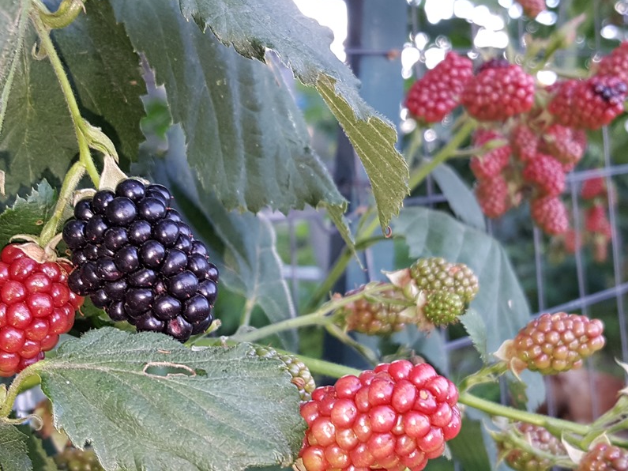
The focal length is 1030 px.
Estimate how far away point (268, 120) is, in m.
0.217
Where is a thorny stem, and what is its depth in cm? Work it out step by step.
Location: (67, 97)
Opposite edges: (37, 14), (98, 185)
Size in the image = sqrt((98 - 37)**2 + (185 - 14)**2) = 182 px
Physical size ~ 2.8 cm
Depth = focal length * physical size / size in the image = 1030 * 2.8 / 182 = 15.8 cm
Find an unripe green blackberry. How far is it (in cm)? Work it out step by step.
Location: (553, 343)
Opposite edges: (497, 356), (603, 330)
Size in the image = sqrt((603 - 497)**2 + (356 - 330)**2) = 109 px
Physical size ~ 2.1 cm
Depth = focal length * physical size / size in the image = 1030 * 2.1 / 109 = 19.8 cm
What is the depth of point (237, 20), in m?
0.160
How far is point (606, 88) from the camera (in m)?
0.278
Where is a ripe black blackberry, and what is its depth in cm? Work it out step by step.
Location: (141, 261)
Opposite edges: (84, 199), (204, 329)
Size in the image = sqrt((204 - 84)**2 + (329 - 199)**2) = 177 px
Physical size ~ 2.8 cm
Depth = focal length * physical size / size in the image = 1030 * 2.8 / 177 = 16.3 cm
